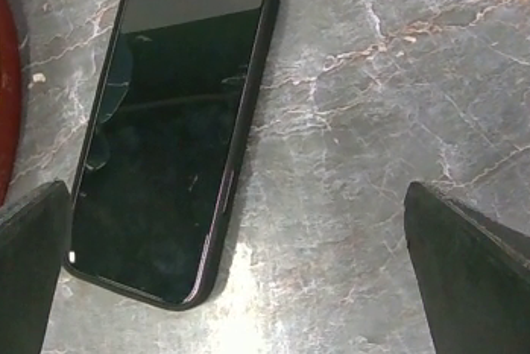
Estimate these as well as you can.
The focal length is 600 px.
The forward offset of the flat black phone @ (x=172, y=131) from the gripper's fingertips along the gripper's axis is 3in.
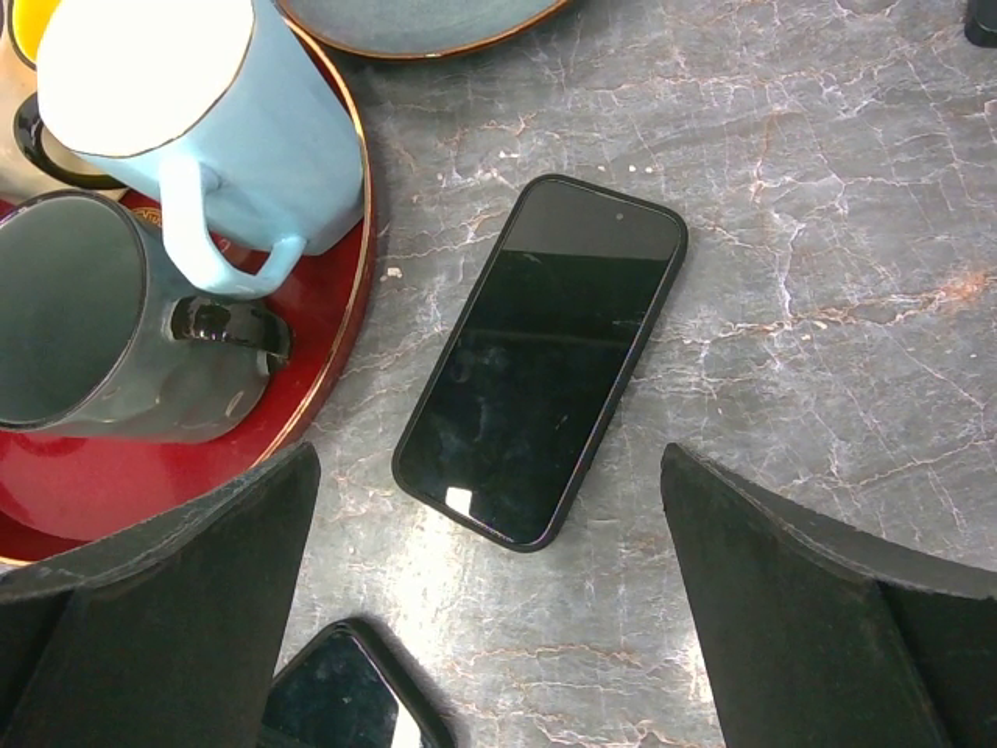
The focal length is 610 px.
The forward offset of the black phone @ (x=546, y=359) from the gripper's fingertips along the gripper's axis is 3in.
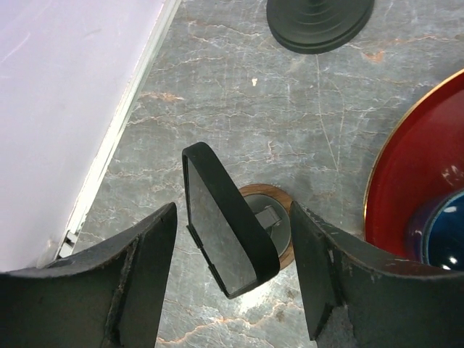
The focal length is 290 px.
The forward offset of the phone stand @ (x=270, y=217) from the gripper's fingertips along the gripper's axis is 3in.
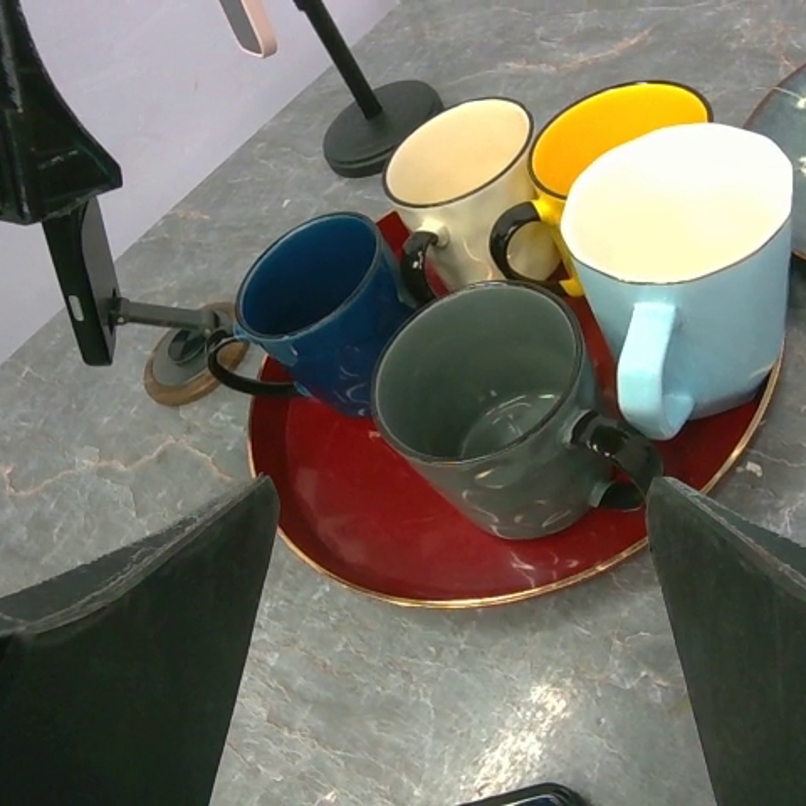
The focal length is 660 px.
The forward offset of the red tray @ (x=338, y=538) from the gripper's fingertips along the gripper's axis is 4in.
